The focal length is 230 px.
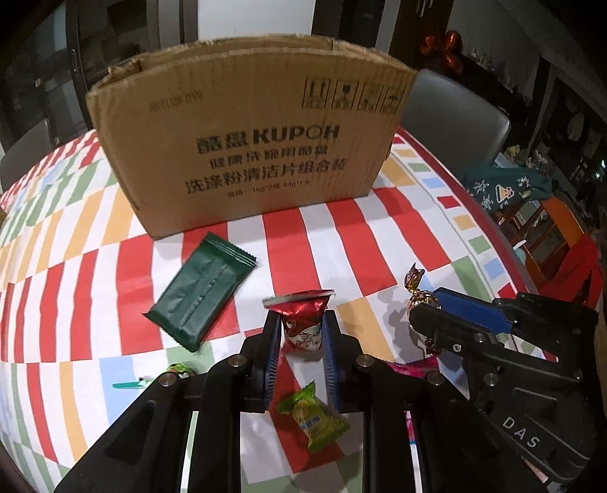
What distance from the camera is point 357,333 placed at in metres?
0.165

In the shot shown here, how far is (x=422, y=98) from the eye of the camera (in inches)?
20.89

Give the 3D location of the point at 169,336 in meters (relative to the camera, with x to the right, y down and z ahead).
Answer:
(-0.098, 0.059, 0.147)

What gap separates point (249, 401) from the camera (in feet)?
0.221

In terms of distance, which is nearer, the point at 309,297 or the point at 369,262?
the point at 309,297

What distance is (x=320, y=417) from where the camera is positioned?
11.9cm

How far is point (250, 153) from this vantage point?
15.0 cm

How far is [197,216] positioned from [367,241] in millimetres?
155

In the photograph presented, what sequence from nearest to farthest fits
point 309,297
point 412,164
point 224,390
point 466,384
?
point 224,390
point 309,297
point 466,384
point 412,164

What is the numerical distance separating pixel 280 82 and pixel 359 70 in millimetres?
53

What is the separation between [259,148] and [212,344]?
0.468 feet

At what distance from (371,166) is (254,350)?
189mm

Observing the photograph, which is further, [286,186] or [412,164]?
[412,164]

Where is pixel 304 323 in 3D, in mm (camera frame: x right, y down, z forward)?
(2, 32, 111)

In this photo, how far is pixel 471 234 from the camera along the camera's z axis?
0.237 m

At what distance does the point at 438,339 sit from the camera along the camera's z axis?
9.9 centimetres

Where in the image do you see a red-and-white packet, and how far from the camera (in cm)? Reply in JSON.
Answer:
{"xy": [303, 322], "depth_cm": 11.1}

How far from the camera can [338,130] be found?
0.155 metres
